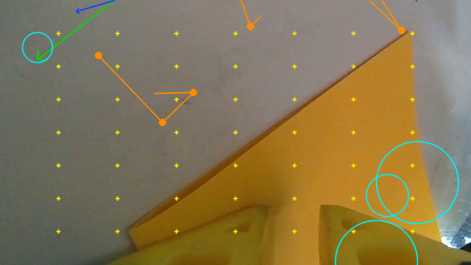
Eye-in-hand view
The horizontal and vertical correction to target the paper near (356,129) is 1.8 cm right and 0.9 cm up.
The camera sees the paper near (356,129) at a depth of 11.5 cm.
